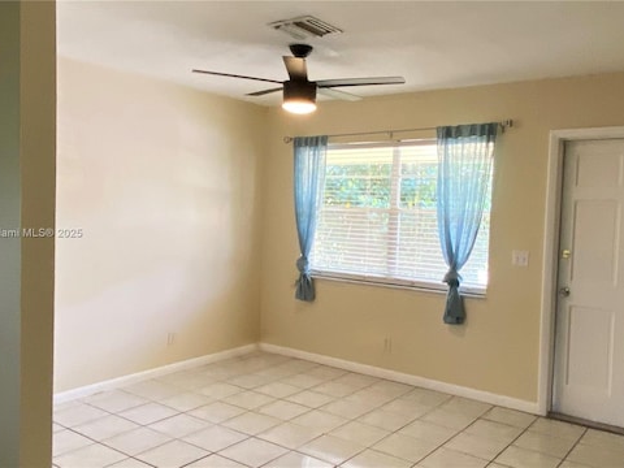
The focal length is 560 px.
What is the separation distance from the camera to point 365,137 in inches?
198

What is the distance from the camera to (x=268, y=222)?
5.81 m

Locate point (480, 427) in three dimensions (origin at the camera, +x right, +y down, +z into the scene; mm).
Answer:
(1190, 1364, 3904)

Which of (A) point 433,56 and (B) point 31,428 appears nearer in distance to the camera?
(B) point 31,428

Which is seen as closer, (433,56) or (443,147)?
(433,56)

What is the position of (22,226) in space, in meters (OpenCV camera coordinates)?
(-0.95, -0.02, 1.87)

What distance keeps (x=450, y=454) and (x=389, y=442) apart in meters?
0.40

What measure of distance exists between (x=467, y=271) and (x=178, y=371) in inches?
106

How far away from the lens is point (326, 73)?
4.14 m

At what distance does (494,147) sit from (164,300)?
3.07 meters

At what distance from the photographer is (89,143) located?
4277mm

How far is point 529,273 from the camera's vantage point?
166 inches

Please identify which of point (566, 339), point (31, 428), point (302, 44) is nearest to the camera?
point (31, 428)

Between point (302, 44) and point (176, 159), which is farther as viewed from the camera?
point (176, 159)

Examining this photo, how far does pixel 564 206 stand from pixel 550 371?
1.25m

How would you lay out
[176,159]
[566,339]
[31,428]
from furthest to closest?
1. [176,159]
2. [566,339]
3. [31,428]

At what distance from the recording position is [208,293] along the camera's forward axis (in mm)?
5358

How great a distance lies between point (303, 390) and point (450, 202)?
196 centimetres

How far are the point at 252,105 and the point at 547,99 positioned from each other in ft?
9.23

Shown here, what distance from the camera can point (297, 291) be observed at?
5.53 meters

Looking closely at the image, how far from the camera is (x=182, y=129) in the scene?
4977 millimetres

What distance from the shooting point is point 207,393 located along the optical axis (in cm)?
450

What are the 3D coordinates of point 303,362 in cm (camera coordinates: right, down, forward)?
(-8, 125, 546)
